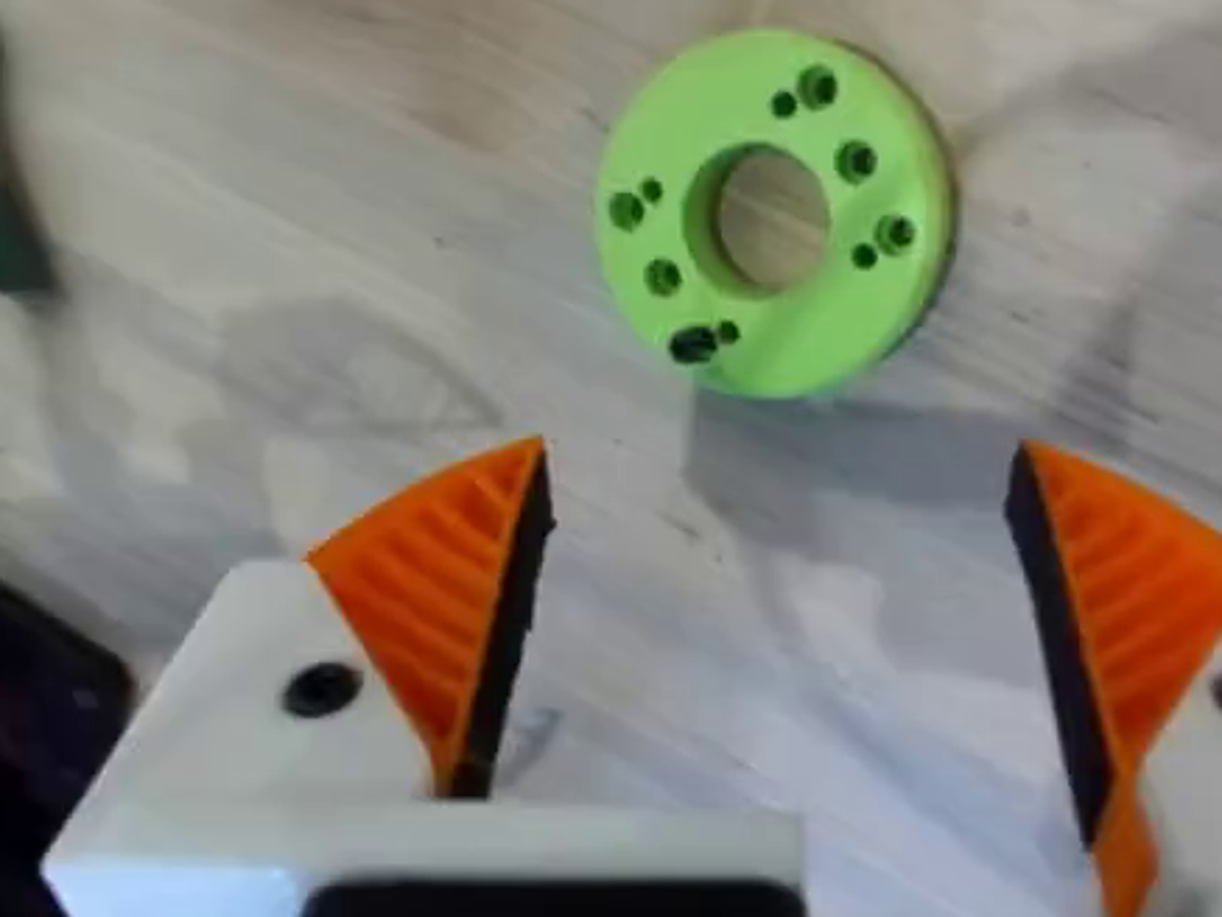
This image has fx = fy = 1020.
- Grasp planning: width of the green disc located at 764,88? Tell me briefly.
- 3.5 in or so.
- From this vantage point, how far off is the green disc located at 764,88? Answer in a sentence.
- It's roughly 9.5 in from the lens.
